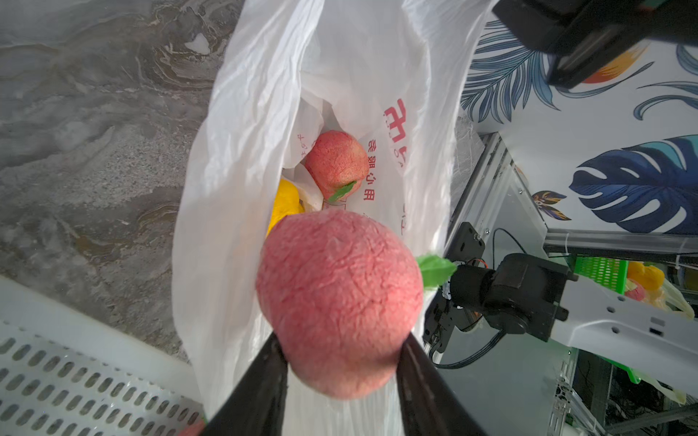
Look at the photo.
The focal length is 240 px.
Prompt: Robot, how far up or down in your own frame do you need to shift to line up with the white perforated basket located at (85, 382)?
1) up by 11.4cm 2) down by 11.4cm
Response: 2) down by 11.4cm

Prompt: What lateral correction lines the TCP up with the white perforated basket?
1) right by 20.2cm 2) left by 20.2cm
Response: 2) left by 20.2cm

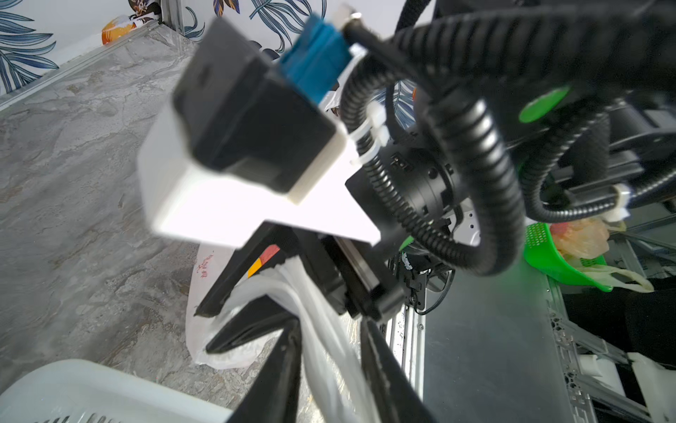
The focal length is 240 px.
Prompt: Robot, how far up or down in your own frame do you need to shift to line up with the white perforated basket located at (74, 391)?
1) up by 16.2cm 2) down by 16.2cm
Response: 2) down by 16.2cm

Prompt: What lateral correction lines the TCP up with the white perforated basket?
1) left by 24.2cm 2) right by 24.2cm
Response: 1) left by 24.2cm

